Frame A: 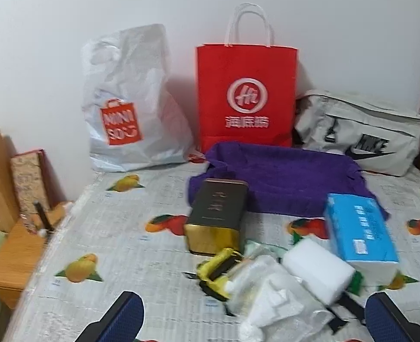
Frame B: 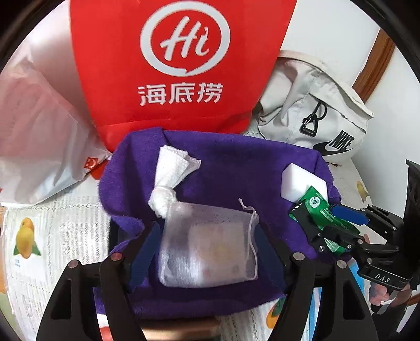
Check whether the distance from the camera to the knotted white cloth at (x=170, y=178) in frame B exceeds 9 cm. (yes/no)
Yes.

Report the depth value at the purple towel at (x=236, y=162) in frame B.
The depth of the purple towel at (x=236, y=162) in frame B is 23.2 cm.

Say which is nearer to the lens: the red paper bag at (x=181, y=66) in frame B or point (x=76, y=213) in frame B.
Weighing the red paper bag at (x=181, y=66) in frame B against point (x=76, y=213) in frame B for camera distance, the nearer is the red paper bag at (x=181, y=66) in frame B.

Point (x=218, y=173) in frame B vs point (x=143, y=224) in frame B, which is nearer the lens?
Measured from the camera, the closer of point (x=218, y=173) in frame B and point (x=143, y=224) in frame B is point (x=143, y=224) in frame B.

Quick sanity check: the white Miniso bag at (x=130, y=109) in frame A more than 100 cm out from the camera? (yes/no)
No.

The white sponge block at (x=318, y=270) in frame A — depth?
Looking through the camera, the white sponge block at (x=318, y=270) in frame A is about 27.1 cm away.

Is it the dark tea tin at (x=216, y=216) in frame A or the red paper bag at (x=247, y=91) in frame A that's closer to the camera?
Of the dark tea tin at (x=216, y=216) in frame A and the red paper bag at (x=247, y=91) in frame A, the camera is closer to the dark tea tin.

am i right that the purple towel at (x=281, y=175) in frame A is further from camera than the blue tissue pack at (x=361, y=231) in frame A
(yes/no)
Yes.

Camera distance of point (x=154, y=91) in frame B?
Point (x=154, y=91) in frame B lies at roughly 14.9 cm from the camera.

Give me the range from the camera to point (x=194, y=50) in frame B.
Along the camera's viewing axis, point (x=194, y=50) in frame B is 11.7 cm out.

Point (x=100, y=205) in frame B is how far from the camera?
Seen from the camera, point (x=100, y=205) in frame B lies at a depth of 17.0 cm.

